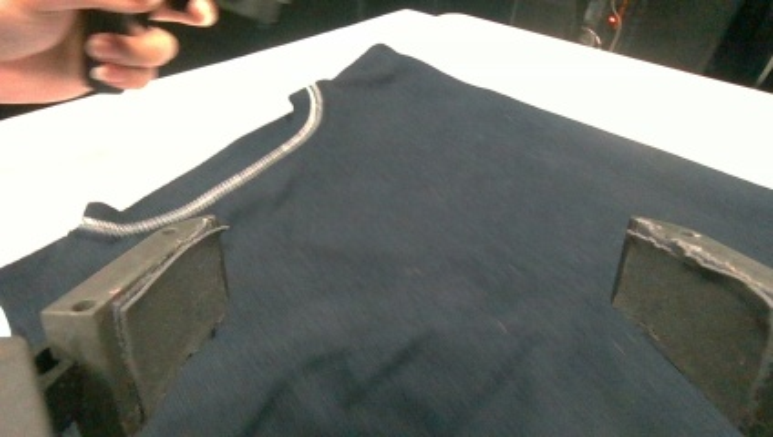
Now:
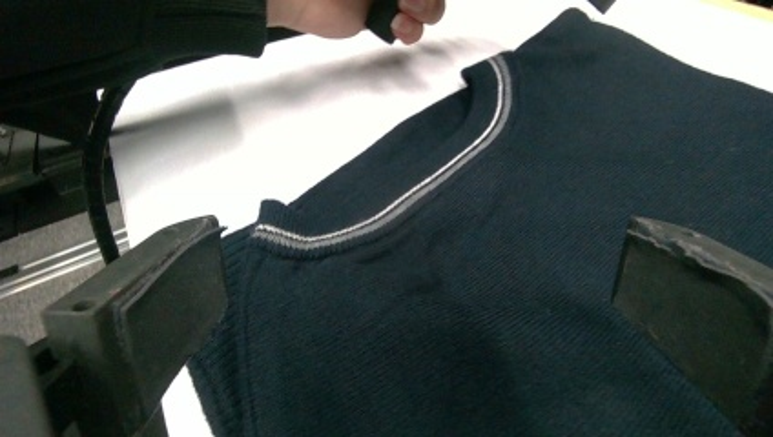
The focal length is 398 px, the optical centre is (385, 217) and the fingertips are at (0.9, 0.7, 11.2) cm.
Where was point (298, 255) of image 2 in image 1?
[112, 238]
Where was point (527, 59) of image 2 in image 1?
[339, 84]
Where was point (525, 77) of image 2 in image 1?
[335, 97]
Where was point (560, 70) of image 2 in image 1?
[365, 90]
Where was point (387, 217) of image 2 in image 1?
[196, 205]
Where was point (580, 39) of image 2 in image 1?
[382, 66]
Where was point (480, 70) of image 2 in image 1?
[300, 94]
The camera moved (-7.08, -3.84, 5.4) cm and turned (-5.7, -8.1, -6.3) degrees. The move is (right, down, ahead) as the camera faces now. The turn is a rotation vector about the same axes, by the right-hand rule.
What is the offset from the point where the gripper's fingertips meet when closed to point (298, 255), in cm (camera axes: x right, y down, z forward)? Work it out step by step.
In image 1: (112, 238)
Lens distortion: small
With the camera's turn undone = (112, 238) rotated by (5.7, 8.1, 6.3) degrees = (189, 173)
Shift in x = 189 - 298 = -109 px
Pixels from centre = 189 - 385 = -196 px
Depth = (focal length · move right - pixels from centre · move ahead) / shift = (398 · (-7.08) - (-196) · 5.4) / (-109) = (-2817.84 - (-1058.4)) / (-109) = -1759.44 / (-109) = 16.1 cm
Right of the camera = (x - centre x) · depth / focal length = (298 - 385) · 16.1 / 398 = -3.5 cm
Down from the camera = (y - centre y) · depth / focal length = (255 - 217) · 16.1 / 398 = 1.5 cm
Offset = (right, down, depth) - fingertips = (-3.5, 1.5, 16.1) - (0.9, 0.7, 11.2) = (-4.4, 0.8, 4.9) cm
Would the fingertips close on that exact spot? no
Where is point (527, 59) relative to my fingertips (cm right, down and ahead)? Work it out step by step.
In image 1: (339, 84)
Lens distortion: small
With the camera's turn undone = (339, 84) rotated by (5.7, 8.1, 6.3) degrees = (412, 38)
Shift in x = 412 - 527 = -115 px
Pixels from centre = 412 - 385 = 27 px
Depth = (focal length · move right - pixels from centre · move ahead) / shift = (398 · (-7.08) - 27 · 5.4) / (-115) = (-2817.84 - 145.8) / (-115) = -2963.64 / (-115) = 25.8 cm
Right of the camera ≈ 9.3 cm
Down from the camera ≈ -10.4 cm
Offset = (right, down, depth) - fingertips = (9.3, -10.4, 25.8) - (0.9, 0.7, 11.2) = (8.4, -11.1, 14.6) cm
Would the fingertips close on that exact spot? no
